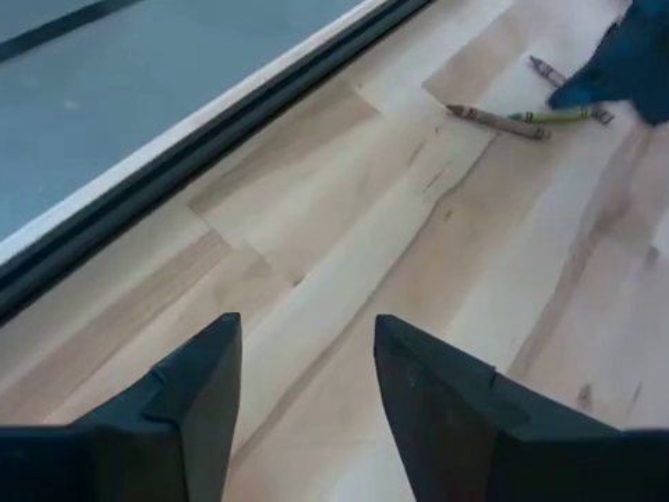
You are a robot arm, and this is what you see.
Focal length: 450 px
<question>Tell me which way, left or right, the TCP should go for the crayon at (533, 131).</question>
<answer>Right</answer>
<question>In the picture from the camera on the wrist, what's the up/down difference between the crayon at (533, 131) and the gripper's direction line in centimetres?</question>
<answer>Up by 2.5 centimetres</answer>
